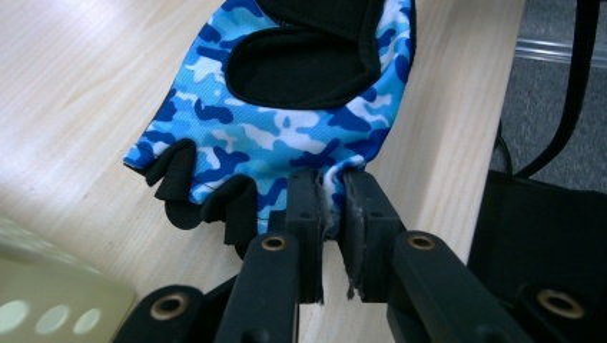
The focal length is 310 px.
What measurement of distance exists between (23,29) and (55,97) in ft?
0.37

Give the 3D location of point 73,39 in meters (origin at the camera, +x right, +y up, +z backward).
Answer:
(-0.187, 0.108, -0.250)

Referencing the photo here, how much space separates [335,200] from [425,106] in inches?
3.98

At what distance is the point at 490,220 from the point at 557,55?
3.290 feet

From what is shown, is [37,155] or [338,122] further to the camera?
[37,155]

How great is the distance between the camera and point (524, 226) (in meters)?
0.23

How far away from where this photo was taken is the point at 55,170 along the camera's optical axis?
184 millimetres

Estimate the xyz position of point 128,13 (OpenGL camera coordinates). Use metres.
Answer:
(-0.146, 0.132, -0.256)

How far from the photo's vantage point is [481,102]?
0.16 meters

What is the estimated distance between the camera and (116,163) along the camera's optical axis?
18.0 centimetres

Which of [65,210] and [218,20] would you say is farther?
[65,210]

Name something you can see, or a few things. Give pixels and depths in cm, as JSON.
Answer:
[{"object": "blue camo glove", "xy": [287, 116], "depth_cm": 8.9}]

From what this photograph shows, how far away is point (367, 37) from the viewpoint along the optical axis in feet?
0.33

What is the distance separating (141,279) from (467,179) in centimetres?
15.9

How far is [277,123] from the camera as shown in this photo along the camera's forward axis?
0.09 metres

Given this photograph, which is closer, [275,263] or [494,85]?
[275,263]

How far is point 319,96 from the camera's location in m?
0.09

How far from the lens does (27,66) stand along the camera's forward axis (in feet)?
0.79
